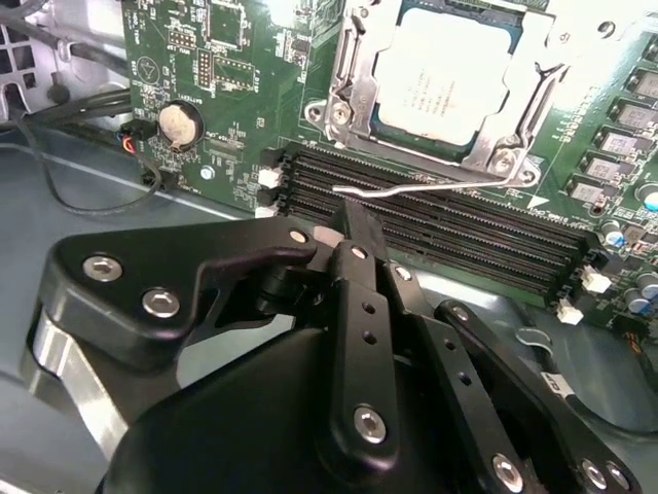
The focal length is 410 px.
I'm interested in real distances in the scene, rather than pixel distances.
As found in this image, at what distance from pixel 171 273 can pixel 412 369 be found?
0.057 meters

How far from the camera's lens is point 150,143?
0.718 feet

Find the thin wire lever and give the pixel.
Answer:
(411, 185)

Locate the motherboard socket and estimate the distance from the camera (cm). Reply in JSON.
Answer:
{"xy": [360, 99], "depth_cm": 16.7}

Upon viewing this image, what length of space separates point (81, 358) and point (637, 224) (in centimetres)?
20.1

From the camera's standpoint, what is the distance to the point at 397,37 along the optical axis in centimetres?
15.0

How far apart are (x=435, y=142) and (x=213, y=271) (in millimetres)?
116

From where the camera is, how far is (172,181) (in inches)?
8.77

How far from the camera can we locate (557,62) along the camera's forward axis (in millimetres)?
143

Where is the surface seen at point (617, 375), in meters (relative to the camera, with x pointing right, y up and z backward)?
(0.129, -0.058, -0.179)

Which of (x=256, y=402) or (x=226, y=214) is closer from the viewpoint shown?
(x=256, y=402)

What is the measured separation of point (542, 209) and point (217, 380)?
16.1 centimetres

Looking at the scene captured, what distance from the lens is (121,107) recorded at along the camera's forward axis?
0.728 feet

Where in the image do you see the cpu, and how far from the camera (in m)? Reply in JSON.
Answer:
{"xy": [444, 74], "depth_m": 0.152}

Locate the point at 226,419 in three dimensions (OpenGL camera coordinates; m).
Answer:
(-0.016, -0.027, -0.063)

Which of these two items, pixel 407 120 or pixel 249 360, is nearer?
pixel 249 360

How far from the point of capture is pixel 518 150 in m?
0.161

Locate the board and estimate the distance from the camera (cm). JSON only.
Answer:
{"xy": [231, 78], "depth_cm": 18.5}

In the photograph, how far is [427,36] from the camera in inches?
5.78

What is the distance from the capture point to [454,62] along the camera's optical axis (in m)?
0.149
